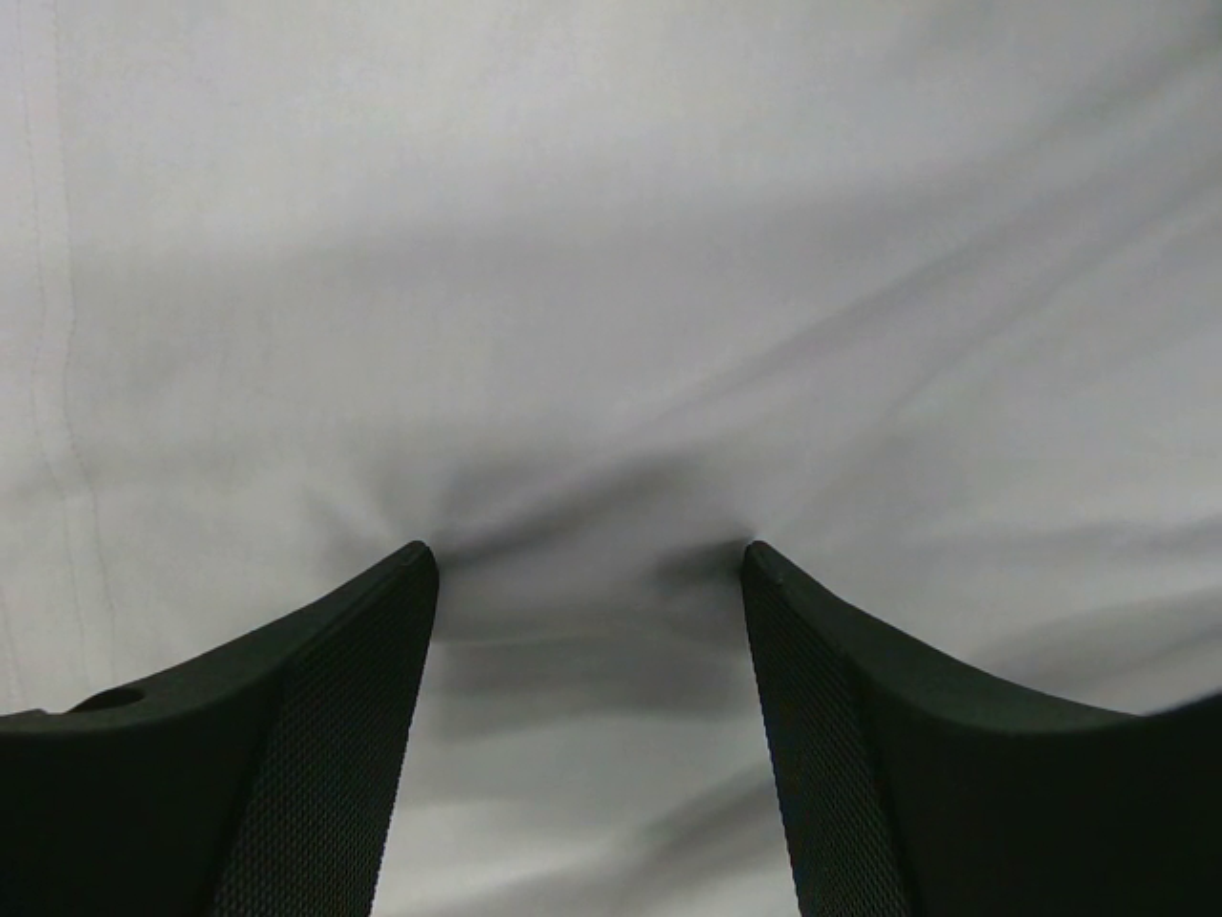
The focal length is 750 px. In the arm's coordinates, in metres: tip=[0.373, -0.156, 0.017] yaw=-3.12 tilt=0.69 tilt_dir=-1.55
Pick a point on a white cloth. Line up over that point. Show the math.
White cloth: at (575, 295)
Where the gripper would land: (584, 556)
Offset right in the image ≈ -0.001 m
Offset up in the image ≈ 0.052 m
Image right, in the arm's axes = (cos(yaw), sin(yaw)) = (cos(-3.12), sin(-3.12)) = (-1.000, -0.022)
Image up, in the arm's axes = (-sin(yaw), cos(yaw)) = (0.022, -1.000)
Move = offset right × image right + offset up × image up = -0.001 × (-1.000, -0.022) + 0.052 × (0.022, -1.000) = (0.002, -0.052) m
Goal = tip + move = (0.373, -0.156) + (0.002, -0.052) = (0.375, -0.208) m
Distance to move = √(0.002² + (-0.052)²) = 0.052 m
Already lined up (within 0.02 m)? 0.052 ≥ 0.02, so no
